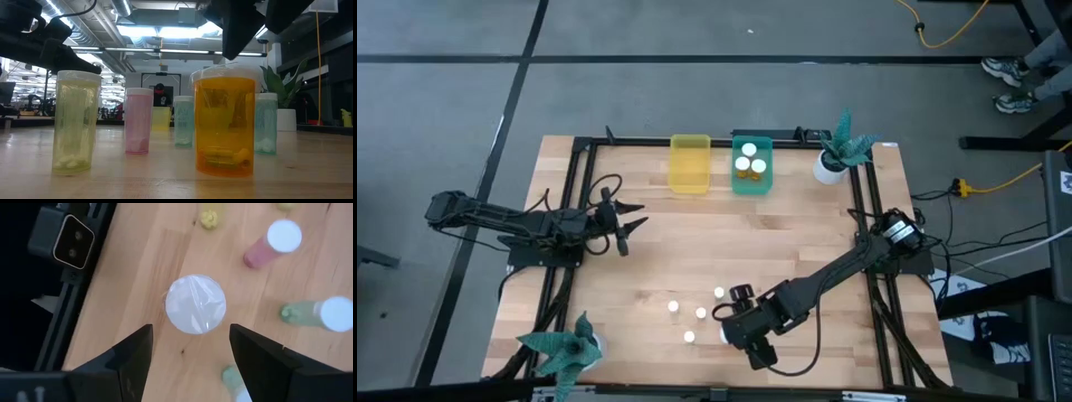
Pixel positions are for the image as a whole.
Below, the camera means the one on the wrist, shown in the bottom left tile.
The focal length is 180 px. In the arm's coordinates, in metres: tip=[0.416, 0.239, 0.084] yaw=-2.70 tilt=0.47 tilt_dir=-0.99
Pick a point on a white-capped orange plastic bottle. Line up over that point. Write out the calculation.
White-capped orange plastic bottle: at (196, 304)
Going straight down, the gripper lands at: (192, 332)
Gap right in the image ~ 0.004 m
Gap up in the image ~ 0.019 m
Image right, in the arm's axes = (cos(yaw), sin(yaw)) = (cos(-2.70), sin(-2.70)) = (-0.904, -0.427)
Image up, in the arm's axes = (-sin(yaw), cos(yaw)) = (0.427, -0.904)
Move = gap right * image right + gap up * image up = 0.004 * (-0.904, -0.427) + 0.019 * (0.427, -0.904) = (0.004, -0.019) m
New position = tip + move = (0.416, 0.239) + (0.004, -0.019) = (0.420, 0.220) m
Distance to move = sqrt(0.004**2 + (-0.019)**2) = 0.019 m
Already lined up (within 0.02 m)? 0.019 < 0.02, so yes
